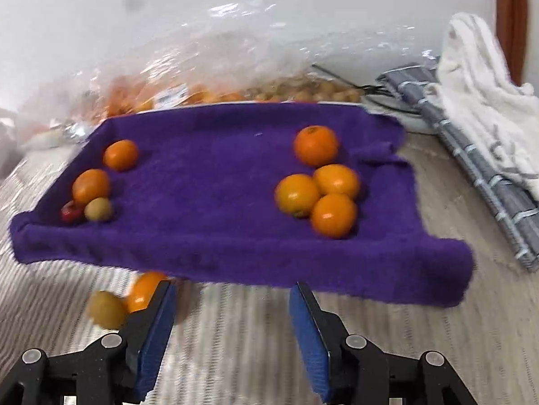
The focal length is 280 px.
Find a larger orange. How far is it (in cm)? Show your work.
Location: (315, 144)
Opposite edges: (294, 140), (338, 151)
Size in pixels = √((338 − 294)² + (151 − 140)²) = 45 px
True size ≈ 4.2 cm
Distance = focal length × true size / size in pixels = 280 × 4.2 / 45 = 26.1 cm
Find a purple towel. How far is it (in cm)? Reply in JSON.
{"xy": [197, 214], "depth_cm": 23.7}
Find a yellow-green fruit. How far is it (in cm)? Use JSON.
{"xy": [107, 312], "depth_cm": 16.4}
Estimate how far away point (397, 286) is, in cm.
15.4
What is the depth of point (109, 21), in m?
0.372
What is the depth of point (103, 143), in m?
0.318
